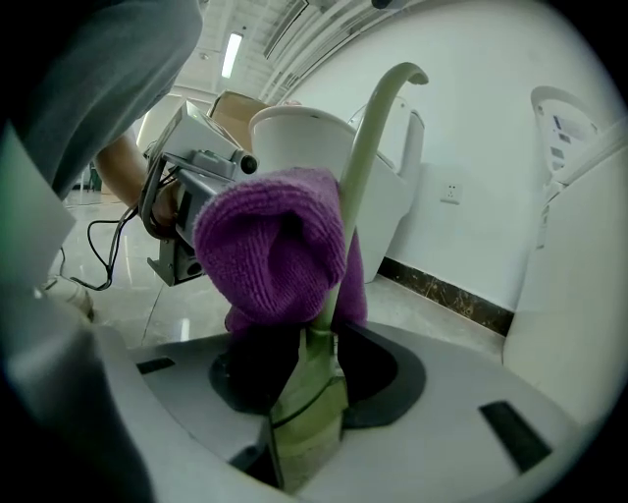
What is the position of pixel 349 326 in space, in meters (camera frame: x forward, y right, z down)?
(0.088, 0.022, 0.052)

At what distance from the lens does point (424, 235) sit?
55.2 cm

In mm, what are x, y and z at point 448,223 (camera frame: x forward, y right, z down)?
(472, 533, -92)

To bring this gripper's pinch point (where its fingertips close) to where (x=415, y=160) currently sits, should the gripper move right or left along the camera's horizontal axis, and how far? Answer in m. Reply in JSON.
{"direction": "right", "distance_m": 0.380}

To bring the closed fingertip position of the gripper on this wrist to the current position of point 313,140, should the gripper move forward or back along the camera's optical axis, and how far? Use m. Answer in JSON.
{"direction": "forward", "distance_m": 0.155}

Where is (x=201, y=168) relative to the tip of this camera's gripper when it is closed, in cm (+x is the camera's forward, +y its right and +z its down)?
(-2.1, -7.7, -11.0)

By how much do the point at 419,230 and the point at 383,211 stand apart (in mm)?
273

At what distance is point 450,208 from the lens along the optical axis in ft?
1.52

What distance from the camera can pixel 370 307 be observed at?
38.8 centimetres

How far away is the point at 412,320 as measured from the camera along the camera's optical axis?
344 mm

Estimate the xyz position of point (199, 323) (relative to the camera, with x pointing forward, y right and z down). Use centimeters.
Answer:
(18.8, -18.9, 12.5)

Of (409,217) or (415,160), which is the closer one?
(415,160)

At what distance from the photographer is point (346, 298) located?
8.7 cm

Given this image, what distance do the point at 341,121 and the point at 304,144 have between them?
9.3 centimetres

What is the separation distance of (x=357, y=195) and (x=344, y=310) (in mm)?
78

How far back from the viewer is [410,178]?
453 mm

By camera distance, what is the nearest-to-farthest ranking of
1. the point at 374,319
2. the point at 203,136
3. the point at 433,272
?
1. the point at 203,136
2. the point at 374,319
3. the point at 433,272

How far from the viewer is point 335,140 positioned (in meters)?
0.27

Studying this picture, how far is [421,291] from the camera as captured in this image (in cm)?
54.1

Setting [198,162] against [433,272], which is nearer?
[198,162]

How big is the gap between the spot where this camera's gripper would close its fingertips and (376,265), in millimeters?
510

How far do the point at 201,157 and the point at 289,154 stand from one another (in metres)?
0.23

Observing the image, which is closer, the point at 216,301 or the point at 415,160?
the point at 216,301

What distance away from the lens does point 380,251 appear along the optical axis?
526mm

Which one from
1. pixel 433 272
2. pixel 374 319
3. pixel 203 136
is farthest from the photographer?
pixel 433 272

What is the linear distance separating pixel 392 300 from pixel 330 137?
507mm

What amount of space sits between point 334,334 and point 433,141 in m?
0.87
